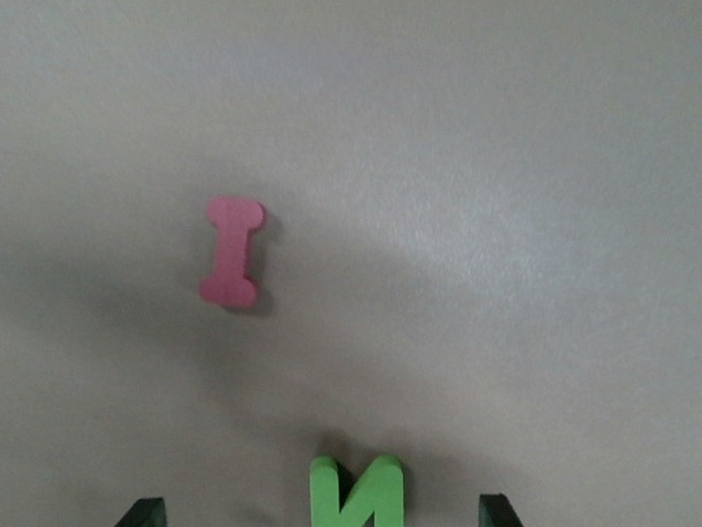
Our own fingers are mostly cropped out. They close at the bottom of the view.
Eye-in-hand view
(1) How far must the arm move sideways so the gripper is aligned with the small green foam letter at (376, 496)? Reply in plain English.
Solution: The side-to-side move that centers the gripper on the small green foam letter at (376, 496) is 1.6 cm to the right.
(2) Give the vertical distance between the gripper's pointing direction and the small green foam letter at (376, 496) in the hand-mounted camera view. Reply in plain English.
Solution: In the wrist camera image, the vertical offset of the small green foam letter at (376, 496) from the gripper's pointing line is 0.2 cm up.
